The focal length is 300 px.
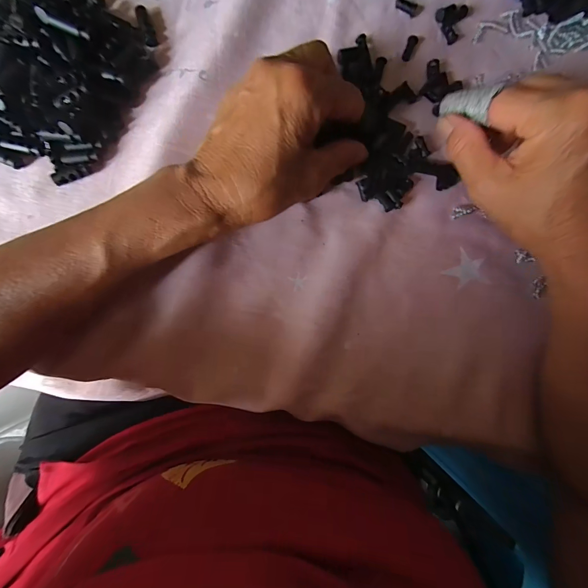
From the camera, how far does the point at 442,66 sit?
23.9 centimetres

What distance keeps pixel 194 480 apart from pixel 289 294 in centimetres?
13.3

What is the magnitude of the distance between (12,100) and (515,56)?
14.73 inches

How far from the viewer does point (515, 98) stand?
0.171m

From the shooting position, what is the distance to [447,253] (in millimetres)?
240

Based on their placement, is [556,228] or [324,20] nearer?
[556,228]

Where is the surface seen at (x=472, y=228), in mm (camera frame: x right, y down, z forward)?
(143, -53, 241)

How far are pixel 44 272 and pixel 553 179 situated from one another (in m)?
0.278

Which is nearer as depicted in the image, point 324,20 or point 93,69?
point 93,69

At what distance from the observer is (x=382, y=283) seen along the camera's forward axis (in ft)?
0.769

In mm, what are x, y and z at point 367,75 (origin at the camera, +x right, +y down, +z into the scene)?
(57, -169, 233)

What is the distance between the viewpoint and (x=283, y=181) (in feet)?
0.566

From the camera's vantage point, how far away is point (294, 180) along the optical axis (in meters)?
0.177

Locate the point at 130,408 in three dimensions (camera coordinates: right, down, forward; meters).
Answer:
(-0.138, 0.096, 0.253)

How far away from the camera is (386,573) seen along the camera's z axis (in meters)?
0.158

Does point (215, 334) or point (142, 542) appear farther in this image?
point (215, 334)

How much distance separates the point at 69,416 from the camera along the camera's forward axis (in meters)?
0.256

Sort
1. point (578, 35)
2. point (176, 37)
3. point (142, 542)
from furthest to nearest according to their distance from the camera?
1. point (578, 35)
2. point (176, 37)
3. point (142, 542)

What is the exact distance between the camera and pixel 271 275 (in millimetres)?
229

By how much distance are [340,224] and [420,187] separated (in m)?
0.072

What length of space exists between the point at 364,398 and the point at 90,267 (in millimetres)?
202

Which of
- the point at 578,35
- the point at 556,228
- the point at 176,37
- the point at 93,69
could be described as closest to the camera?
the point at 556,228
